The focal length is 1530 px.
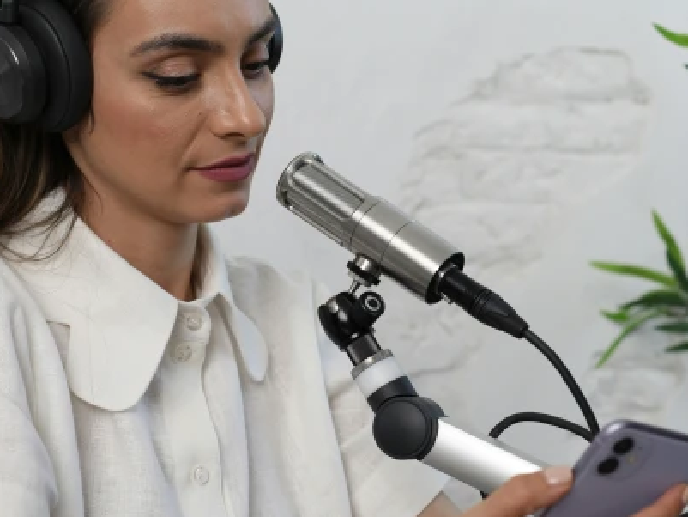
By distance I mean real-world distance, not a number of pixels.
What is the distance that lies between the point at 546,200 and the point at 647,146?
21 centimetres

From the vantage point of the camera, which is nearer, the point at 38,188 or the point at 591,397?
the point at 38,188

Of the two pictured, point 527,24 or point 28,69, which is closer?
point 28,69

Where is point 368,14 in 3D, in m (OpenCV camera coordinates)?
(0.04, -0.39, 2.47)

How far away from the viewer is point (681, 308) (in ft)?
8.61

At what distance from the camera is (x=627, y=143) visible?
264 cm

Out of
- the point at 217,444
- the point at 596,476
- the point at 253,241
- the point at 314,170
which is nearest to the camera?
the point at 596,476

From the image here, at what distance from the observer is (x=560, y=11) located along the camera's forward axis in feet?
8.50

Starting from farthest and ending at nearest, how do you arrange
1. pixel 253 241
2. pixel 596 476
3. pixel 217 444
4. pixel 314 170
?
pixel 253 241, pixel 217 444, pixel 314 170, pixel 596 476

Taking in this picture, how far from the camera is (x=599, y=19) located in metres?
2.61

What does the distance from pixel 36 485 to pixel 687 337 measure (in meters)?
1.83

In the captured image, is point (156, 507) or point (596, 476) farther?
point (156, 507)

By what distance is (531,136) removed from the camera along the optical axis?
2595 millimetres

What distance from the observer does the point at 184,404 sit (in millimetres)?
1313

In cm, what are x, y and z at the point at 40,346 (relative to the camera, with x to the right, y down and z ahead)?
(-24, 7, 122)

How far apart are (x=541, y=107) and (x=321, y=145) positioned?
405mm

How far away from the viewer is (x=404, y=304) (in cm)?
253

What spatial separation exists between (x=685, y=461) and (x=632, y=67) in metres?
1.93

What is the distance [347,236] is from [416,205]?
4.81 feet

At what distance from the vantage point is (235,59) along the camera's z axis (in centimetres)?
125

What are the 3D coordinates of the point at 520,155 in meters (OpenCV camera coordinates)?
(0.30, -0.17, 2.59)

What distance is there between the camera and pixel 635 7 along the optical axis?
2628 mm

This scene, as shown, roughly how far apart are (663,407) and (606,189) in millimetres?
399
